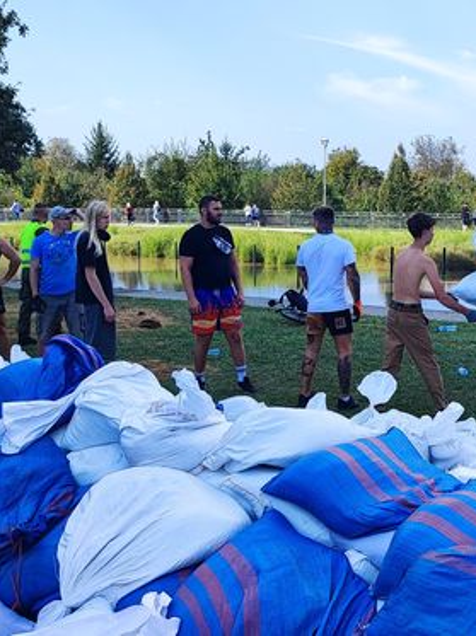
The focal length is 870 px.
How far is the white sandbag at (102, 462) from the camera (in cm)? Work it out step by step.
Opposite edges: (71, 473), (121, 448)
Real size ≈ 18.4 cm
Size in pixels = √((121 - 71)² + (473 - 448)²) = 56 px
Depth = focal length × real size / size in pixels = 870 × 18.4 / 56 = 285.9 cm
